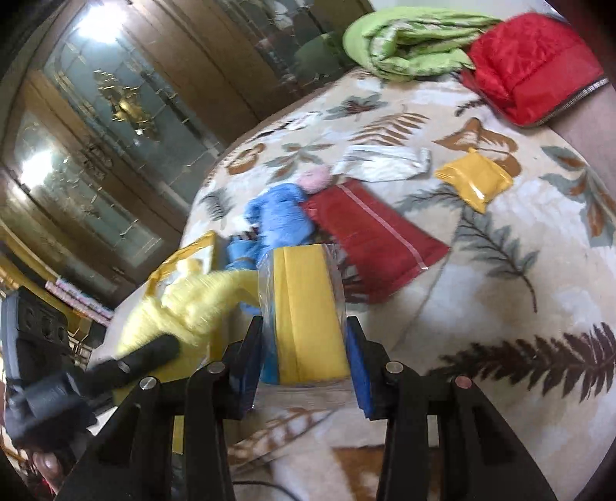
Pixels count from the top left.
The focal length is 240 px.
How far into the scene is the yellow packet @ (477, 180), counting from the camera? (Unit: cm) Roughly is fine.

17

Which has the lower depth value, the dark red pouch @ (388, 249) or the yellow towel @ (308, 336)?

yellow towel

width of the yellow towel @ (308, 336)? (Unit: cm) Roughly is fine.

3

